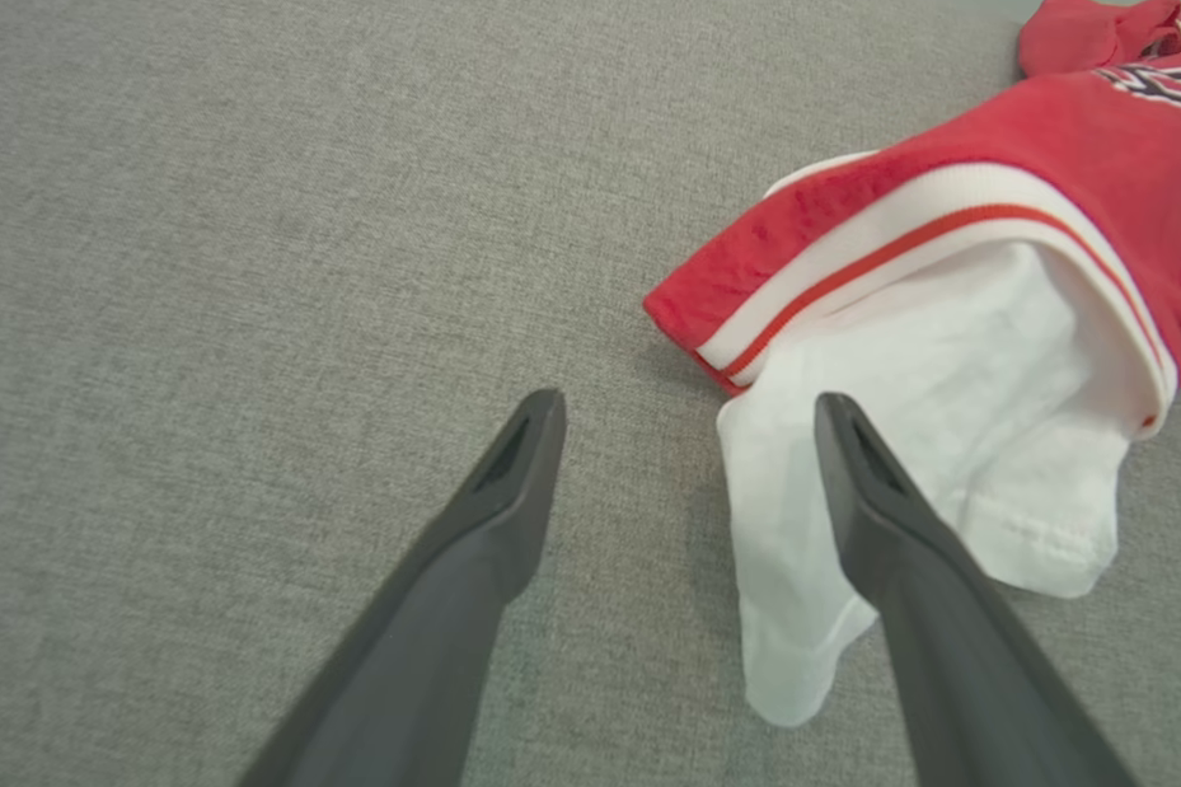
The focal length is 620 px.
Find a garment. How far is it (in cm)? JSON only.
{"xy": [984, 275], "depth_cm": 11.6}
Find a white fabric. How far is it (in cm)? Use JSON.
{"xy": [984, 357], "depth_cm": 11.6}
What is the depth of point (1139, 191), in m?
0.148
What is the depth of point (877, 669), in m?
0.150
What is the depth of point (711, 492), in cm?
15.8
